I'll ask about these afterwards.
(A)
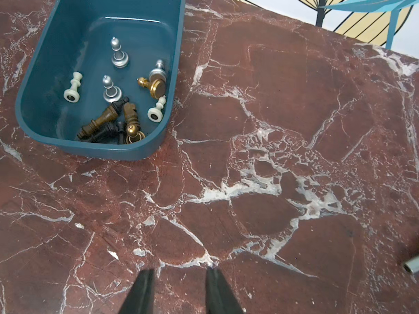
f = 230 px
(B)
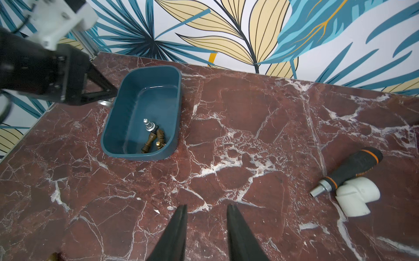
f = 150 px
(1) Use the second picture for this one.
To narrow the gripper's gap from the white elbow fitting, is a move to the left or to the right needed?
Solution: Right.
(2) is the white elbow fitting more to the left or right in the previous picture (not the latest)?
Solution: Left.
